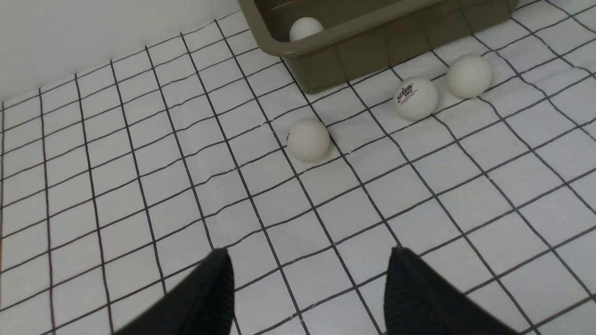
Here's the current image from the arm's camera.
With the box at [372, 51] as the fixed target, is the plain ball at [307, 139] moved down or up in the image?
up
Is the 2 cm finger gap too small to fit the plain ball at [307, 139]? True or false?
true
Versus the plain ball at [307, 139], is the printed ball at [416, 98] further right or further left in the image?
right
Would a finger opening of 6 cm be too small for the printed ball at [416, 98]? True or false?
false
i want the printed ball at [416, 98] where the box at [372, 51] is. how far left/right, up/down and forward/back in camera terms? (Unit: centimeters)
3.3 left, 5.2 up and 3.5 forward
